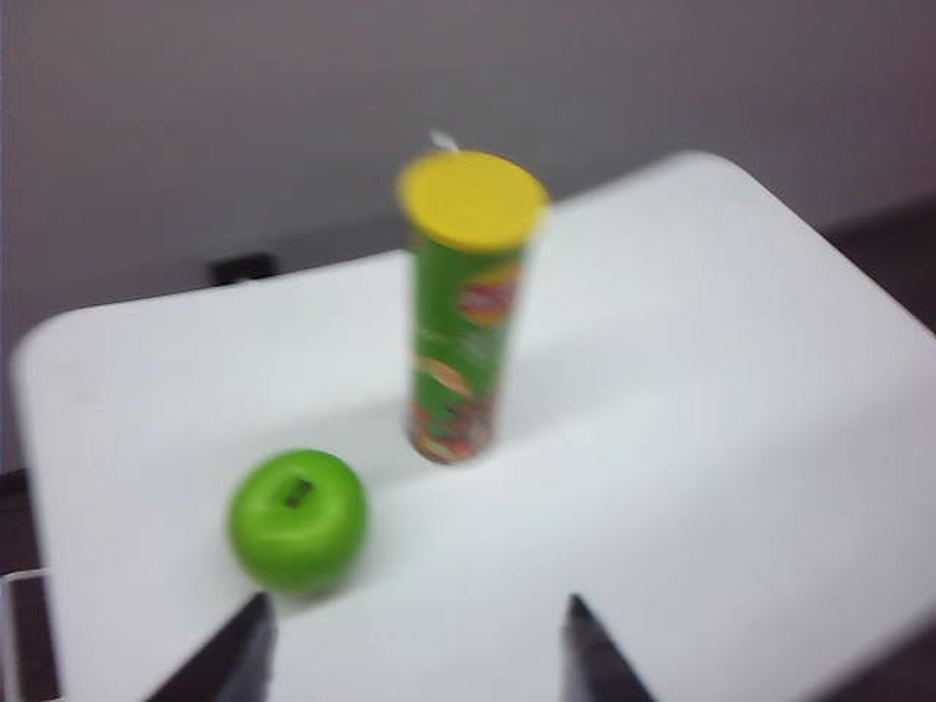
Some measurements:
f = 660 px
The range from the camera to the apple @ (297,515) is 35.7 centimeters.
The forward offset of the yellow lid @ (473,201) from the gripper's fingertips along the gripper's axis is 25.2 centimeters.
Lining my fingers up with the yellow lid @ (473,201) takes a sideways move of 0.3 centimeters right.
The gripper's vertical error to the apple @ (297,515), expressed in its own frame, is 17.0 centimeters down.
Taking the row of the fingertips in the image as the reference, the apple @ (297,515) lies above it.
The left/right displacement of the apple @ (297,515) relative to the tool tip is 9.1 centimeters left.
